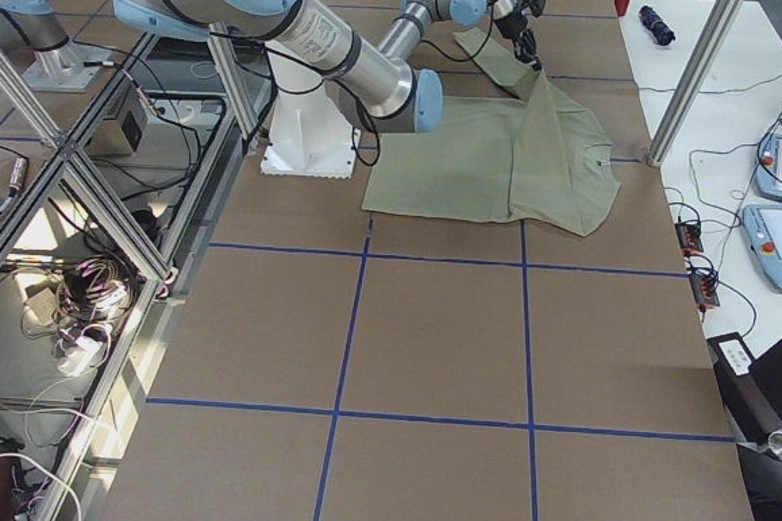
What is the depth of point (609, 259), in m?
1.253
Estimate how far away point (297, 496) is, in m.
0.932
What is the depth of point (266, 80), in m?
1.314
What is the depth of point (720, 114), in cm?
175.4
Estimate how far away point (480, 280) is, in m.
1.214
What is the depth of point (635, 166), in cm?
143.9
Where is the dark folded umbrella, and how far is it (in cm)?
(663, 35), 196.2 cm
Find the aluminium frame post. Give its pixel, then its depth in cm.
(712, 50), 113.2 cm
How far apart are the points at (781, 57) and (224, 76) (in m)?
2.044
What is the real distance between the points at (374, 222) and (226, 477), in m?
0.683
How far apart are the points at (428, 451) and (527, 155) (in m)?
0.880
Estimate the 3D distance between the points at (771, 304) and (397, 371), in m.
0.988
